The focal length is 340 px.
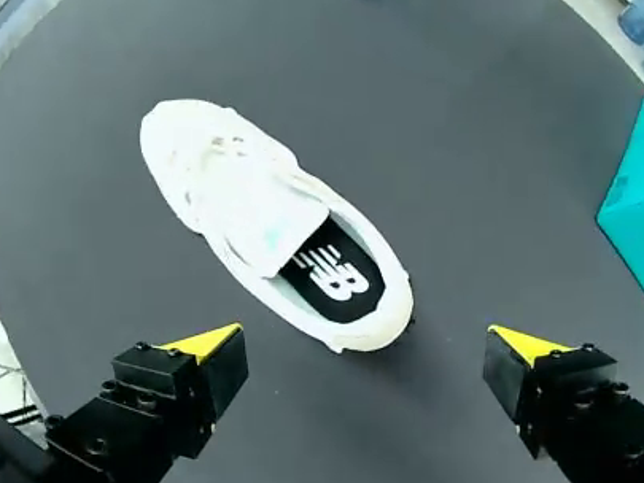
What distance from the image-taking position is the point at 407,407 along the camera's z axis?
0.279 metres

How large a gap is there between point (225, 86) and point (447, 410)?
1.323 ft

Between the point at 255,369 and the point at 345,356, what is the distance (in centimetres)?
8.4

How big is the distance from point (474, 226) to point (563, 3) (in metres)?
0.450

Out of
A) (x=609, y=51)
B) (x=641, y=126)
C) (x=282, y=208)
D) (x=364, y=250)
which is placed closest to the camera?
(x=282, y=208)

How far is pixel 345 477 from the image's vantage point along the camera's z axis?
0.889 ft

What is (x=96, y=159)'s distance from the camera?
0.322 m

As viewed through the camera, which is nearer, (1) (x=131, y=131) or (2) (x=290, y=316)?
(2) (x=290, y=316)

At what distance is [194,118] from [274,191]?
4.03 inches

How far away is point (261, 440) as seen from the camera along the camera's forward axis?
0.914 ft

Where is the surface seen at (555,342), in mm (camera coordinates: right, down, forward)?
(241, 115, 279)

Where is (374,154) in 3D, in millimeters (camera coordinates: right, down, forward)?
(50, -83, 310)

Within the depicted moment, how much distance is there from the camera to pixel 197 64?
332mm

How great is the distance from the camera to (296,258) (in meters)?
0.264

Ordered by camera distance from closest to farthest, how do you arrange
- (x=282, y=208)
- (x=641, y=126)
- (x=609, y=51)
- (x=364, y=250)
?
(x=282, y=208) < (x=364, y=250) < (x=641, y=126) < (x=609, y=51)

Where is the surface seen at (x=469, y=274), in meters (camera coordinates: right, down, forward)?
(0.138, 0.033, 0.293)

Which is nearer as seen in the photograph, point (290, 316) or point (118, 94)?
point (290, 316)

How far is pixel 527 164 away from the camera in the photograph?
0.997 feet

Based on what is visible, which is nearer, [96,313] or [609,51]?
[96,313]

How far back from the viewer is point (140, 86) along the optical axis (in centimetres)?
33.2

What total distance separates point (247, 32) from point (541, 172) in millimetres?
378

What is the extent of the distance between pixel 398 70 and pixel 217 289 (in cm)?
29.2

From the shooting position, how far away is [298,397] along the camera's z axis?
0.931 ft
